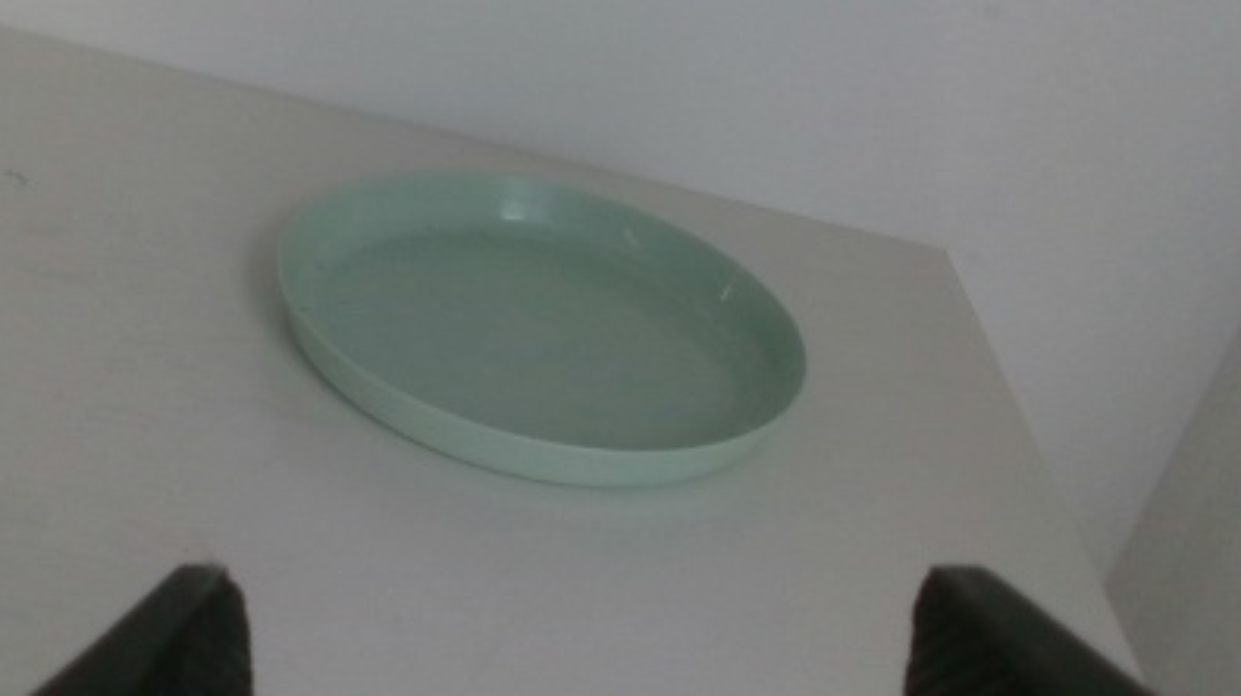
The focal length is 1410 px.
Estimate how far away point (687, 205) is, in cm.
65.0
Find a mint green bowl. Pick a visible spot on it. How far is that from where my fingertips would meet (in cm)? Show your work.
Where the fingertips would meet: pixel (580, 671), depth ≈ 11.9 cm
Mint green bowl: pixel (540, 330), depth ≈ 50.8 cm
Forward = object depth - fingertip depth = 50.8 - 11.9 = 38.9 cm
Right of the fingertips ≈ 1.0 cm
Down from the fingertips ≈ -1.7 cm
Total distance = √(forward² + right² + down²) = √(38.9² + 1.0² + (-1.7)²) = 38.9 cm
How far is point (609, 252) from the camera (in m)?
0.571
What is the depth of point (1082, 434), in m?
0.714
